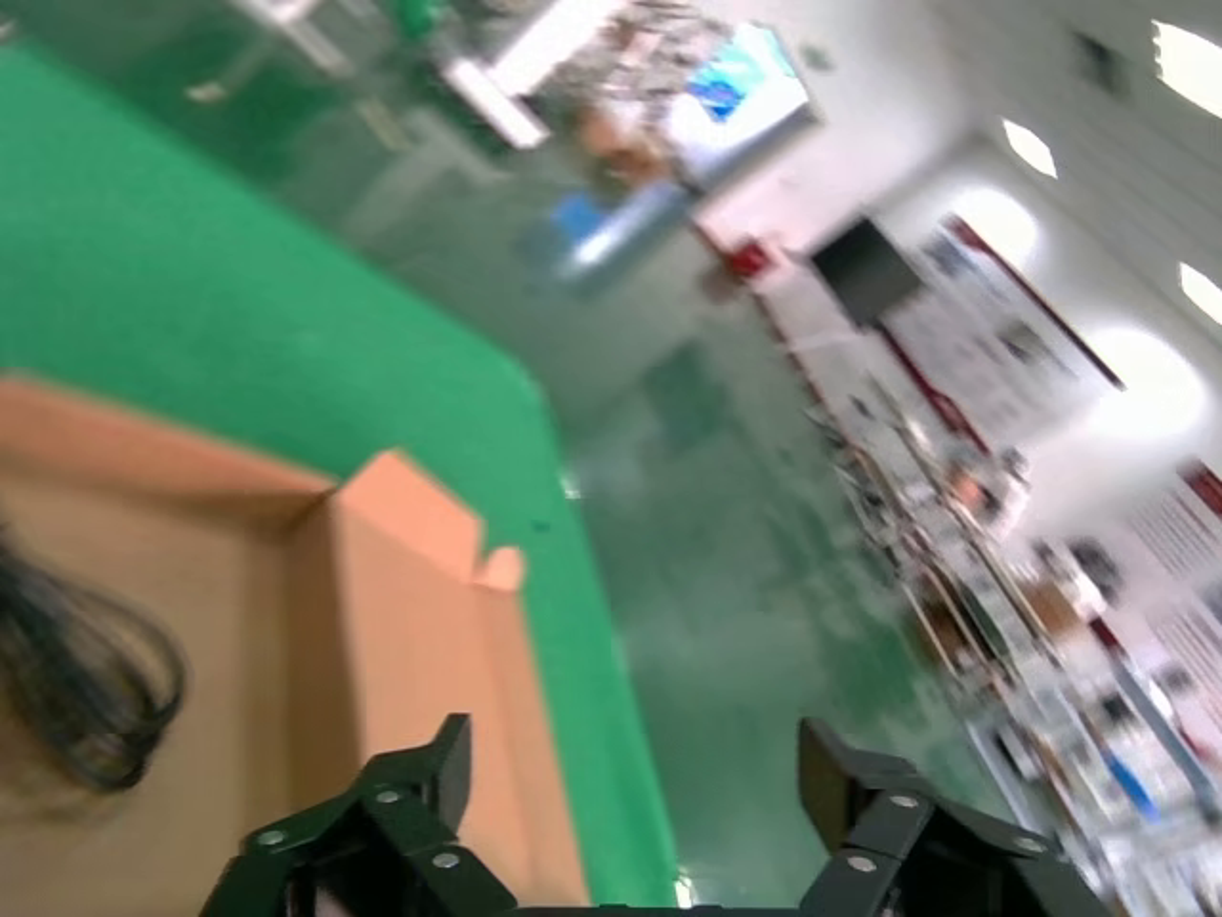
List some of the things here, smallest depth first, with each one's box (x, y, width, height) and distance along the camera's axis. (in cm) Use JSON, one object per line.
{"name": "black coiled cable", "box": [0, 541, 185, 252], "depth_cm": 33.3}
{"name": "cardboard box", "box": [0, 378, 588, 539], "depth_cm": 41.2}
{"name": "cardboard box", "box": [1020, 581, 66, 59], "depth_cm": 440.6}
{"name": "white wall poster", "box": [1065, 460, 157, 306], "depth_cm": 460.4}
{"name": "white wall poster", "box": [884, 218, 237, 233], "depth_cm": 576.4}
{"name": "black monitor", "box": [810, 220, 114, 107], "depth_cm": 654.2}

